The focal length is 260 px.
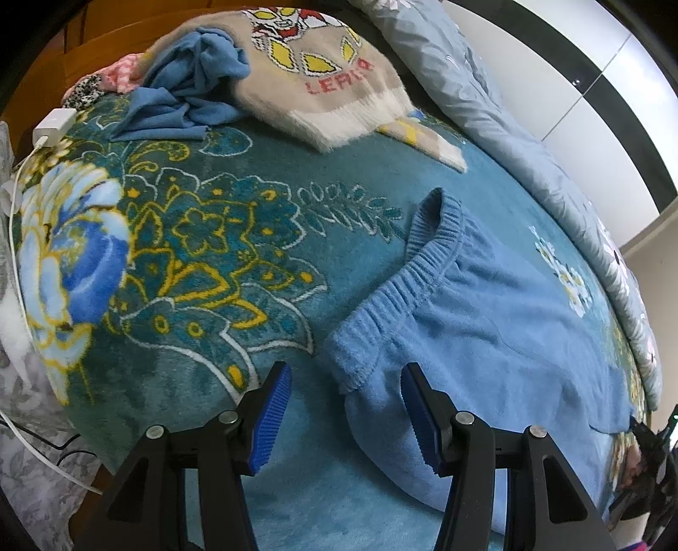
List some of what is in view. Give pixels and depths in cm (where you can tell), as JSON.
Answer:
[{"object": "crumpled blue garment", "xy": [191, 89]}, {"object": "teal floral blanket", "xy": [191, 237], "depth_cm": 14.2}]

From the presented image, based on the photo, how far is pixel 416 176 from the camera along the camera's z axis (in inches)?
10.65

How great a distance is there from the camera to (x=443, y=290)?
160 millimetres

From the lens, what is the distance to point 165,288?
0.401ft

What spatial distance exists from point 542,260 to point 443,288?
307 millimetres

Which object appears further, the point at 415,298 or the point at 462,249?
the point at 462,249

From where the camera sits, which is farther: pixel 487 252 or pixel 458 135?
pixel 458 135

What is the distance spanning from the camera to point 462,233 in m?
0.19

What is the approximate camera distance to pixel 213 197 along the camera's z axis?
16.3 cm

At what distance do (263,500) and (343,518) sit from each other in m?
0.04

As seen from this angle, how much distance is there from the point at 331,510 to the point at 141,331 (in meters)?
0.14

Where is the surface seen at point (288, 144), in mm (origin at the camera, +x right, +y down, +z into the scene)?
(-54, -153, 222)

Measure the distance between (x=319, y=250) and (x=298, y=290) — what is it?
35mm

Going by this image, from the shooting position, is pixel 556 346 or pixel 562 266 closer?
pixel 556 346

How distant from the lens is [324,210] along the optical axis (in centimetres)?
19.2

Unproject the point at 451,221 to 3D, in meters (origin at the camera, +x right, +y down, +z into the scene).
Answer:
(0.089, -0.064, 0.195)

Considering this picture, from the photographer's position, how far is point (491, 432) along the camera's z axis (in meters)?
0.06

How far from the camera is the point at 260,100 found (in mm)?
191
